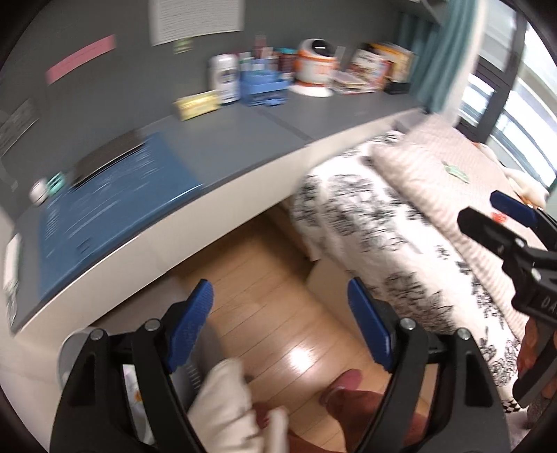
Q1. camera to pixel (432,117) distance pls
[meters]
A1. The camera is 0.931 m from pixel (432,117).

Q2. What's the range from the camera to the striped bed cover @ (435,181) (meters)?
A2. 0.538 m from the camera.

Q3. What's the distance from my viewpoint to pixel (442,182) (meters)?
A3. I'd estimate 0.551 m.

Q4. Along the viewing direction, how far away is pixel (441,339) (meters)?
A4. Somewhere near 0.064 m.

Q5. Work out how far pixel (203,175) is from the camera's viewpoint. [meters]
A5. About 0.420 m from the camera.

